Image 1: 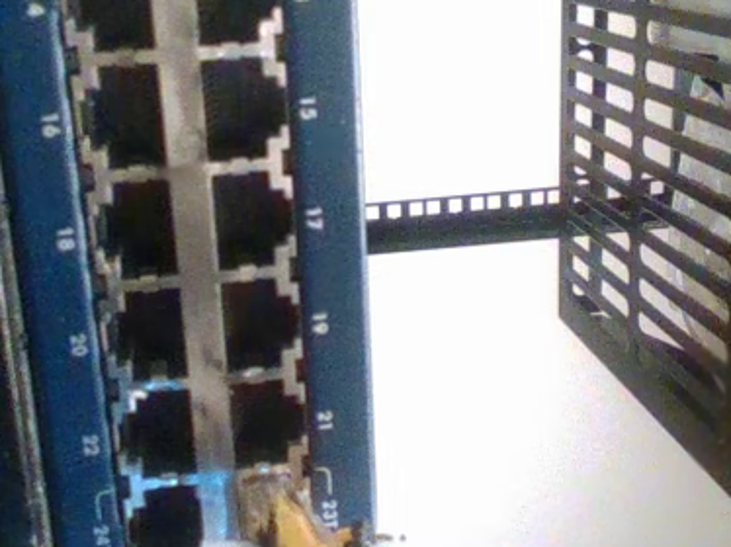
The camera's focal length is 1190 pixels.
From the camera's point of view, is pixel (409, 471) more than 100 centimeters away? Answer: Yep
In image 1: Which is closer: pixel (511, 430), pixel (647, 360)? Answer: Pixel (647, 360)
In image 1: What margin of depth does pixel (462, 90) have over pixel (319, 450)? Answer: About 76.9 centimeters
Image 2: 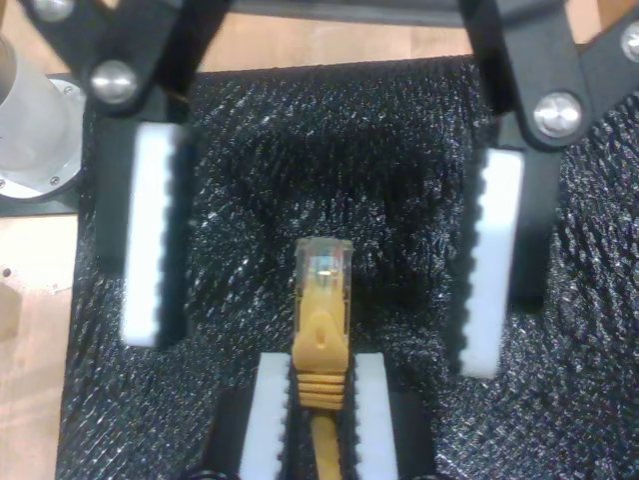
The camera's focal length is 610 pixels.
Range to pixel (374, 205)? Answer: About 45.3 centimeters
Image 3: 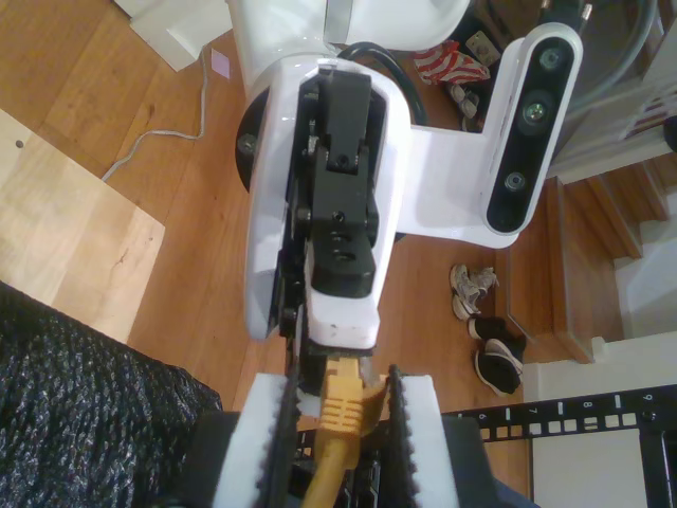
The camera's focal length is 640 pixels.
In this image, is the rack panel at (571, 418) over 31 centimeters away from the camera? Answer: Yep
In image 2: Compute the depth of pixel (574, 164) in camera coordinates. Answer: About 43.7 centimeters
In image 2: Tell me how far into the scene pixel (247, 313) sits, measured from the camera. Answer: About 44.6 centimeters
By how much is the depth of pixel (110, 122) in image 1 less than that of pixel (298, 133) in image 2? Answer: 33.2 centimeters
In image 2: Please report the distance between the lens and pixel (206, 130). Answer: About 48.5 centimeters
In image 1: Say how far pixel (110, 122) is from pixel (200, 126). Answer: About 1.1 centimeters
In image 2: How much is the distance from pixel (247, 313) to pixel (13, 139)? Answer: About 26.0 centimeters
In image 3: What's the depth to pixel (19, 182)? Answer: About 61.9 centimeters
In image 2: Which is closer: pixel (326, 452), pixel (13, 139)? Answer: Pixel (326, 452)
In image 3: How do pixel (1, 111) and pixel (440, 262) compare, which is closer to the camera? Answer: Pixel (1, 111)
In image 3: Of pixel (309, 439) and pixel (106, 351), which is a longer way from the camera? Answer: Pixel (309, 439)
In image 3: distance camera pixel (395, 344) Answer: About 262.7 centimeters
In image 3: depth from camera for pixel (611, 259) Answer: About 414.7 centimeters
